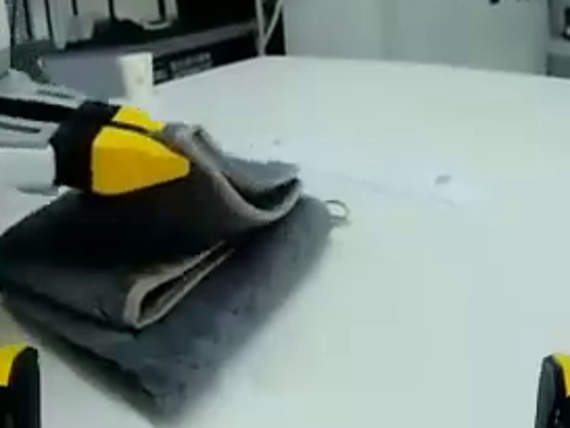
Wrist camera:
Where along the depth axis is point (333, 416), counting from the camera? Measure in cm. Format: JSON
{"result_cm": 18.9}
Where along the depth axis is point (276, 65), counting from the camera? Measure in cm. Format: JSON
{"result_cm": 103.6}
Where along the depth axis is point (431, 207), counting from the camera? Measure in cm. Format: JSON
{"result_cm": 35.2}
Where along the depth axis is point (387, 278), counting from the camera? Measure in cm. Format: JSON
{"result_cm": 27.9}
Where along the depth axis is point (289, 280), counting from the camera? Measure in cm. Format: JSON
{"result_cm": 28.2}
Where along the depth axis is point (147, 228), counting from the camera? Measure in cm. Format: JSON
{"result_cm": 24.2}
